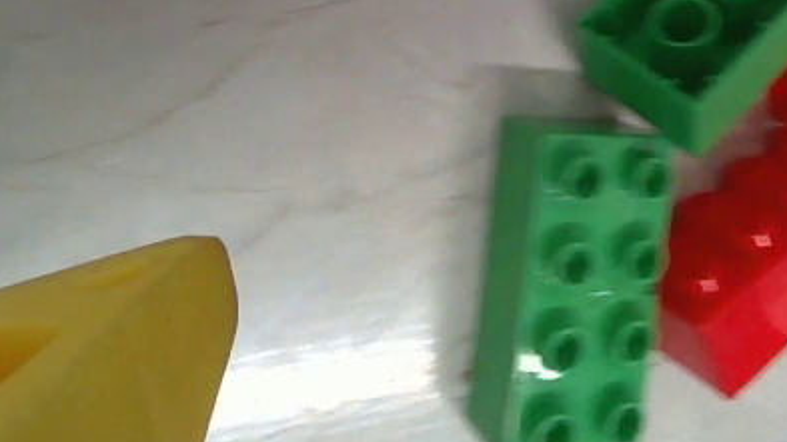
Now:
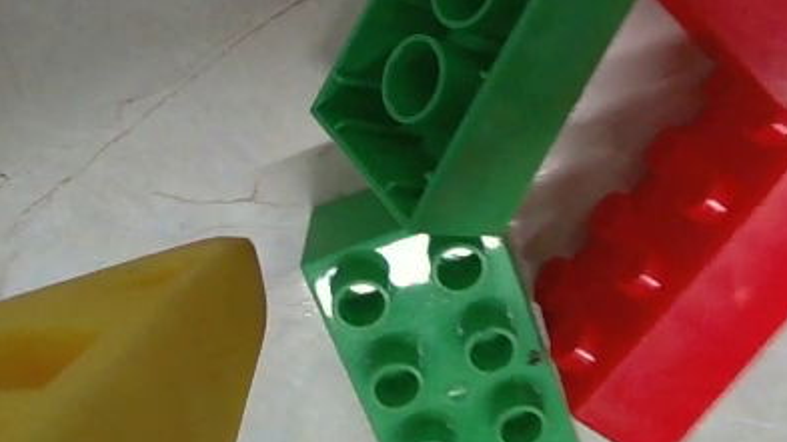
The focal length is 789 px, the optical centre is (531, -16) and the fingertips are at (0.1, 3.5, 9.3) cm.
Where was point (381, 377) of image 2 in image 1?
[575, 250]
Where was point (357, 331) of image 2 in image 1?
[566, 204]
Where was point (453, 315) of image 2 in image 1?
[619, 225]
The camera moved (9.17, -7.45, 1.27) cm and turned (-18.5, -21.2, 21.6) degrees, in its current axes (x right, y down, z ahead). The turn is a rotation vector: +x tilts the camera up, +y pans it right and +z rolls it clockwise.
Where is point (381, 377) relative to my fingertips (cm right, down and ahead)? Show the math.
Same point in image 1: (575, 250)
Lens distortion: small
Corrected for the turn = (575, 250) rotated by (18.5, 21.2, -21.6) degrees = (930, -91)
Shift in x = 930 - 381 = 549 px
Pixels from centre = 930 - 531 = 399 px
Depth = (focal length × move right - pixels from centre × move ahead) / shift = (789 × 9.17 - 399 × 1.27) / 549 = (7235.13 - 506.73) / 549 = 6728.4 / 549 = 12.3 cm
Right of the camera = (x - centre x) × depth / focal length = (381 - 531) × 12.3 / 789 = -2.3 cm
Down from the camera = (y - centre y) × depth / focal length = (377 - (-16)) × 12.3 / 789 = 6.1 cm
Offset = (right, down, depth) - fingertips = (-2.3, 6.1, 12.3) - (0.1, 3.5, 9.3) = (-2.4, 2.6, 3.0) cm
If I closed now, would that point be between the fingertips? no
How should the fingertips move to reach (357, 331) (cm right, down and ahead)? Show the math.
Same point in image 1: (566, 204)
Lens distortion: small
Corrected for the turn = (566, 204) rotated by (18.5, 21.2, -21.6) degrees = (905, -133)
Shift in x = 905 - 357 = 548 px
Pixels from centre = 905 - 531 = 374 px
Depth = (focal length × move right - pixels from centre × move ahead) / shift = (789 × 9.17 - 374 × 1.27) / 548 = (7235.13 - 474.98) / 548 = 6760.15 / 548 = 12.3 cm
Right of the camera = (x - centre x) × depth / focal length = (357 - 531) × 12.3 / 789 = -2.7 cm
Down from the camera = (y - centre y) × depth / focal length = (331 - (-16)) × 12.3 / 789 = 5.4 cm
Offset = (right, down, depth) - fingertips = (-2.7, 5.4, 12.3) - (0.1, 3.5, 9.3) = (-2.8, 1.9, 3.0) cm
If I closed now, would that point be between the fingertips? no
